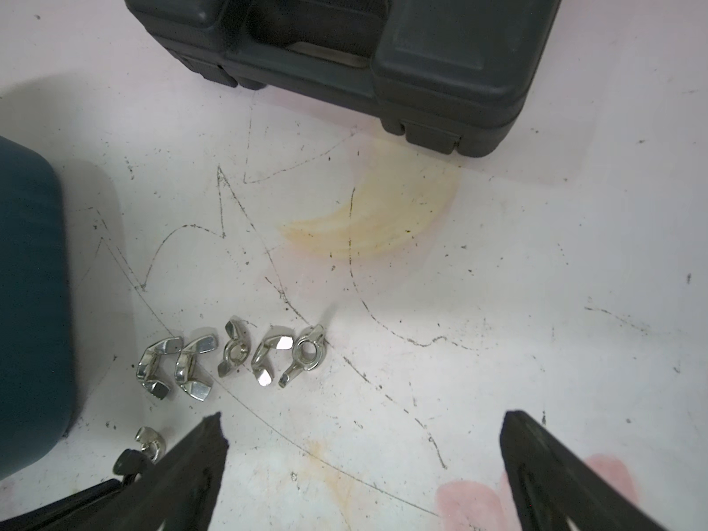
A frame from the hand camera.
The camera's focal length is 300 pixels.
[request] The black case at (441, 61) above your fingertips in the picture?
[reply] Yes
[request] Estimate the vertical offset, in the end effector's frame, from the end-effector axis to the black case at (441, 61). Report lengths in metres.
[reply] 0.102 m up
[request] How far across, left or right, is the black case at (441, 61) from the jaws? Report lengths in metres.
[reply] 0.033 m to the right
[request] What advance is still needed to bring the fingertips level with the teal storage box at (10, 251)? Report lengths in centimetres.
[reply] About 10.8 cm
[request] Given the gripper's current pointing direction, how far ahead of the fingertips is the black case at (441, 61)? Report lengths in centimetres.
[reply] About 8.7 cm
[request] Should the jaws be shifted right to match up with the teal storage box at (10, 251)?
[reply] No
